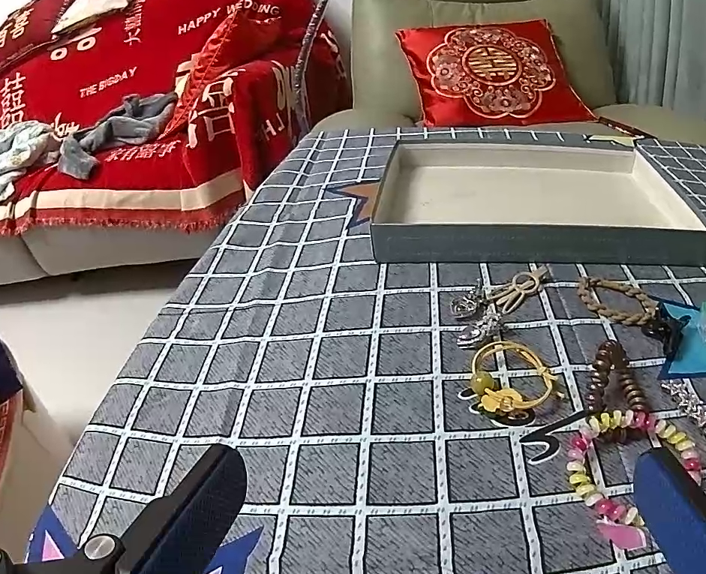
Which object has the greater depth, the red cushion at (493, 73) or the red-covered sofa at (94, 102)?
the red-covered sofa
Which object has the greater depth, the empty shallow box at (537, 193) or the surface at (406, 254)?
the empty shallow box at (537, 193)
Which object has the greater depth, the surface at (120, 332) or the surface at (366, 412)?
the surface at (120, 332)
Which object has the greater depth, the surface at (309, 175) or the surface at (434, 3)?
the surface at (434, 3)
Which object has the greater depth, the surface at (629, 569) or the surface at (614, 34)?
the surface at (614, 34)
